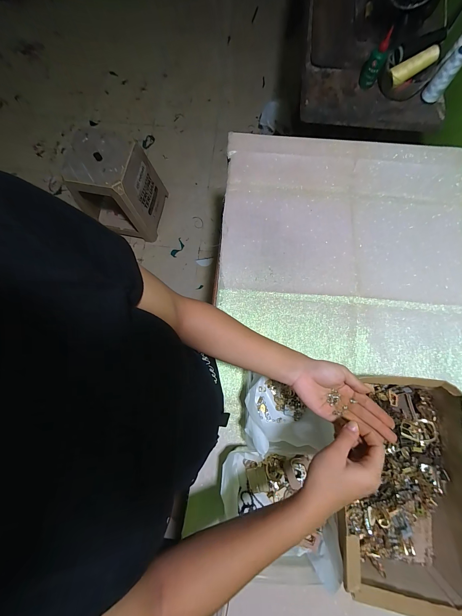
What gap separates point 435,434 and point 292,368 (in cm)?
34.4

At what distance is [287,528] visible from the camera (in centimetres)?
27.4

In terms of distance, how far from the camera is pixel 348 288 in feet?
1.906

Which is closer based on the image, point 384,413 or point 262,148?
point 384,413

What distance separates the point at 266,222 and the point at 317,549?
67.7 centimetres

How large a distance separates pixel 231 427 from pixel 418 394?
39.5 cm

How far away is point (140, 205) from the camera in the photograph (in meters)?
1.211

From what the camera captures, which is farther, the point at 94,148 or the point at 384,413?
the point at 94,148

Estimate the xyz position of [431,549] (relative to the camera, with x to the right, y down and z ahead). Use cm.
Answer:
(37.9, 45.7, 46.9)

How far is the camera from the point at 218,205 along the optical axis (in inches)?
56.58

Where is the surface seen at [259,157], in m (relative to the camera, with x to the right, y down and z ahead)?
(0.075, -0.400, 0.659)

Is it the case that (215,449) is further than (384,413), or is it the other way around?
(215,449)

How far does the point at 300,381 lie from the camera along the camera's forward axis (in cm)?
35.5

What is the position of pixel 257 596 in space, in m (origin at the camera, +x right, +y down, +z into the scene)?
(0.051, 0.556, 0.478)

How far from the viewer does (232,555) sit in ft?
0.897

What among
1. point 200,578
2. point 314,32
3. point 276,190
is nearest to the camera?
point 200,578

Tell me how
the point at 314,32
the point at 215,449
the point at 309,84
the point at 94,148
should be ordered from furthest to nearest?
the point at 94,148
the point at 314,32
the point at 309,84
the point at 215,449

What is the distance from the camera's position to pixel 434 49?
2.071 ft

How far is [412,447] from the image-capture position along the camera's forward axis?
0.462 m

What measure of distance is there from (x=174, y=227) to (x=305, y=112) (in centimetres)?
92.2

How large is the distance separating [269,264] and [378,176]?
37.1cm

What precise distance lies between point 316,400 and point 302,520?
0.139m

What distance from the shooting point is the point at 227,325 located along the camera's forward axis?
381 mm
